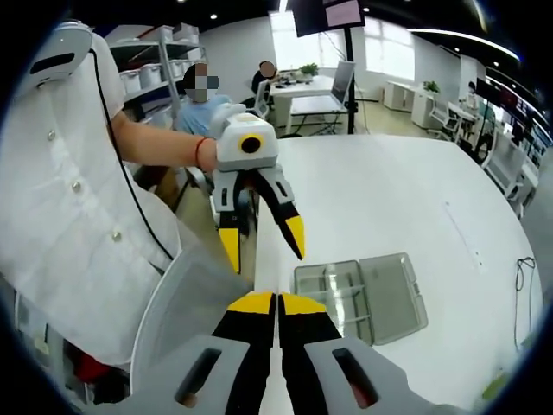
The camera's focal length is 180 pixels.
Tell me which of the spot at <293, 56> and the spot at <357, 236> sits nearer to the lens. Closer: the spot at <357, 236>
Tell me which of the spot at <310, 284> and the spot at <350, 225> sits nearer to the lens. Closer: the spot at <310, 284>
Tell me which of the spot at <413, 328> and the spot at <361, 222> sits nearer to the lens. Closer: the spot at <413, 328>
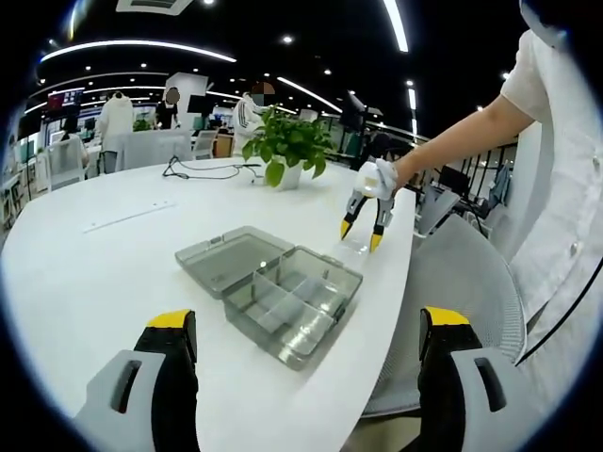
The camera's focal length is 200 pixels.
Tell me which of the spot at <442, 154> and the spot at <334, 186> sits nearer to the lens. Closer: the spot at <442, 154>
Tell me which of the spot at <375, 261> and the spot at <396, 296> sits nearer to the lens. Closer: the spot at <396, 296>
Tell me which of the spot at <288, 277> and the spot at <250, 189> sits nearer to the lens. Closer: the spot at <288, 277>
